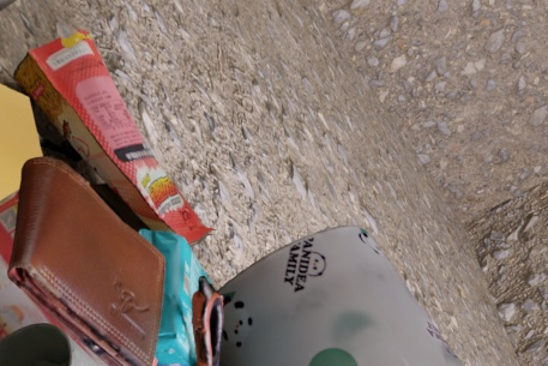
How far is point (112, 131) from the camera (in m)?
0.91
